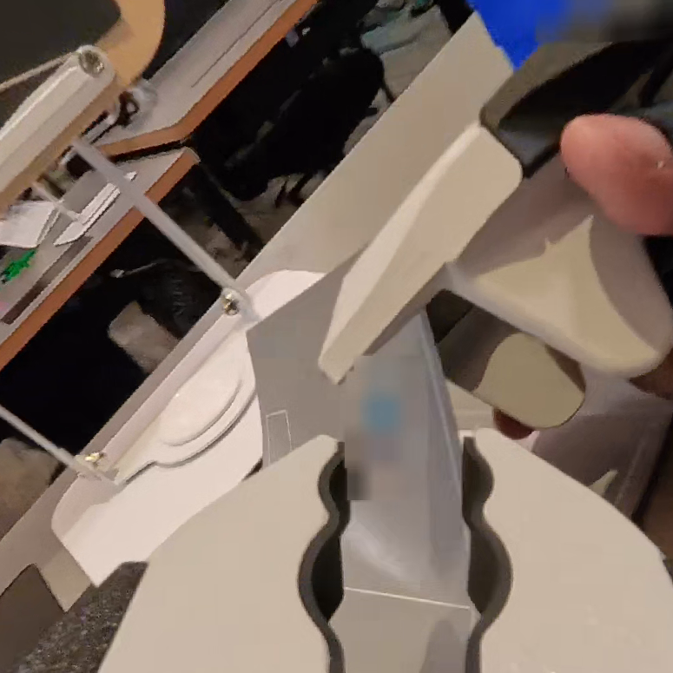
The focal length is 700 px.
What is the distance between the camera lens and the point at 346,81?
226.1cm

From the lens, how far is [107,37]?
17.17 inches

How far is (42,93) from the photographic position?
1.322 ft

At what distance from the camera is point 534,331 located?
144 mm

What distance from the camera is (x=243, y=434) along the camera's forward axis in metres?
0.384

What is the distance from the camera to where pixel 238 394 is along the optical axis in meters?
0.412

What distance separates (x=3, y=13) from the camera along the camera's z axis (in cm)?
41.4

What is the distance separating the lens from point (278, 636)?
77 mm
